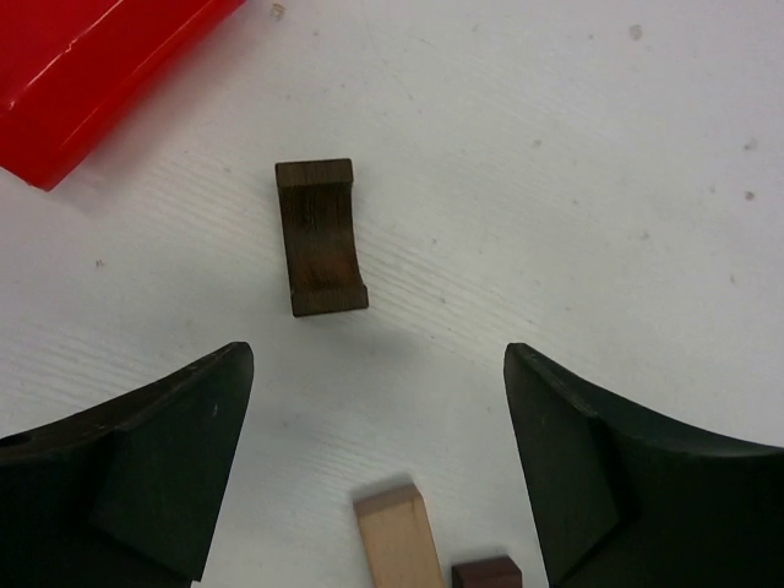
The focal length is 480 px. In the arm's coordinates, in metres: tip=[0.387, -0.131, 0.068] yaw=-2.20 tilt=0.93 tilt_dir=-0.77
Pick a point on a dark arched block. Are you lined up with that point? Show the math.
Dark arched block: at (321, 239)
Where the gripper would land if lowered straight down: (351, 362)
Gap right in the picture: about -0.015 m
Gap up in the picture: about 0.052 m
Picture right, in the arm's axes = (cos(yaw), sin(yaw)) = (cos(-2.20), sin(-2.20)) = (-0.589, -0.808)
Picture up, in the arm's axes = (-sin(yaw), cos(yaw)) = (0.808, -0.589)
Move = gap right * picture right + gap up * picture up = -0.015 * (-0.589, -0.808) + 0.052 * (0.808, -0.589) = (0.051, -0.019) m
Target = tip + move = (0.387, -0.131) + (0.051, -0.019) = (0.438, -0.150) m
Length of the move = sqrt(0.051^2 + (-0.019)^2) = 0.054 m
Lined up (within 0.02 m)? 0.054 >= 0.02, so no
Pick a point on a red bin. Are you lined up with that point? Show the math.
Red bin: at (86, 74)
Where the gripper would land if lowered straight down: (351, 362)
Gap right in the picture: about -0.096 m
Gap up in the picture: about 0.101 m
Picture right, in the arm's axes = (cos(yaw), sin(yaw)) = (cos(-2.20), sin(-2.20)) = (-0.589, -0.808)
Picture up, in the arm's axes = (-sin(yaw), cos(yaw)) = (0.808, -0.589)
Move = gap right * picture right + gap up * picture up = -0.096 * (-0.589, -0.808) + 0.101 * (0.808, -0.589) = (0.138, 0.018) m
Target = tip + move = (0.387, -0.131) + (0.138, 0.018) = (0.525, -0.113) m
Length of the move = sqrt(0.138^2 + 0.018^2) = 0.139 m
Lined up (within 0.02 m)? 0.139 >= 0.02, so no
